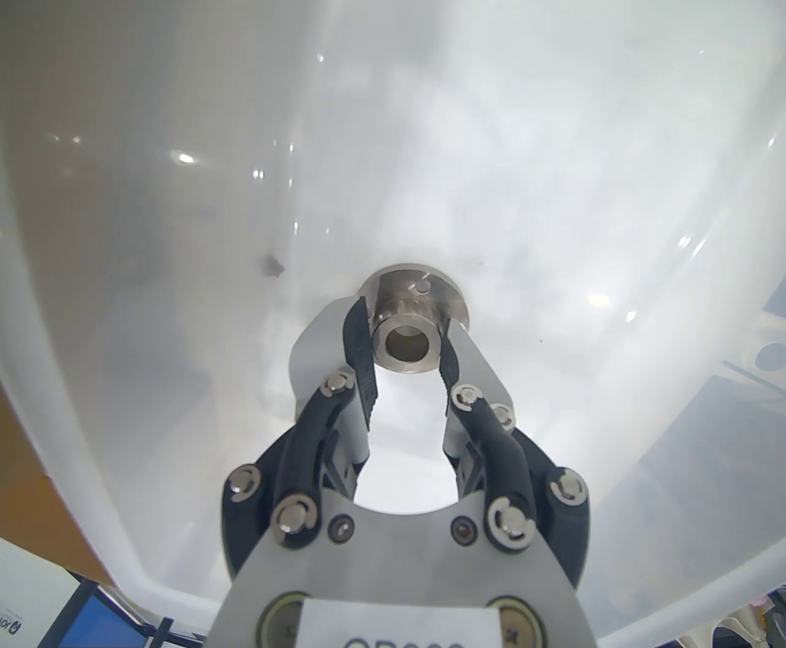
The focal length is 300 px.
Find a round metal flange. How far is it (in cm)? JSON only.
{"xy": [410, 302], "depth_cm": 13.4}
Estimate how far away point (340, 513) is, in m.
0.062
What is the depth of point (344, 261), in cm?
13.6
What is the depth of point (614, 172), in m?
0.110
